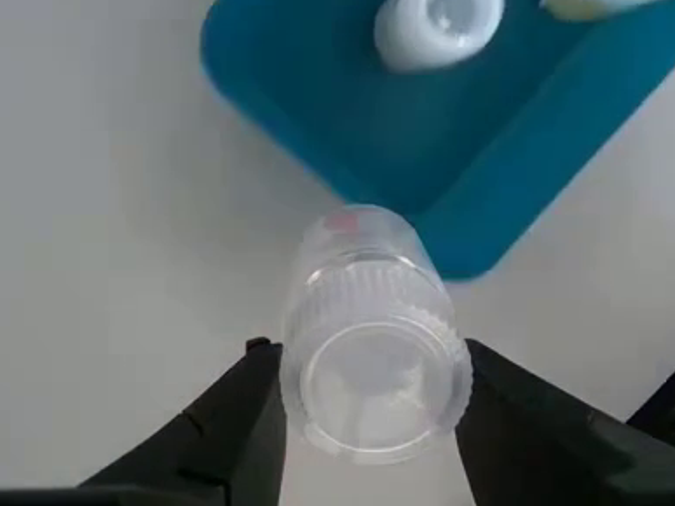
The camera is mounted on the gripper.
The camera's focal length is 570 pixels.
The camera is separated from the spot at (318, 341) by 0.092 m.
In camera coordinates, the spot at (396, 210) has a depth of 0.260 m.
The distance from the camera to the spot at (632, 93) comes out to 0.205 m.
